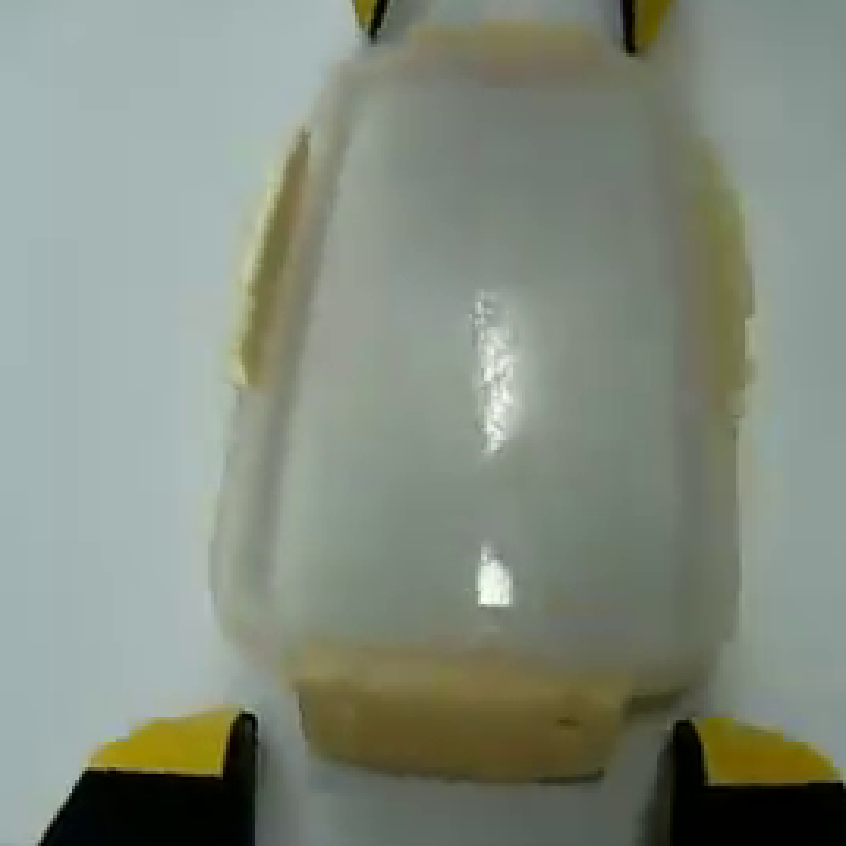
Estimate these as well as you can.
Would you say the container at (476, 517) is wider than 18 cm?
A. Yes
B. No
B.
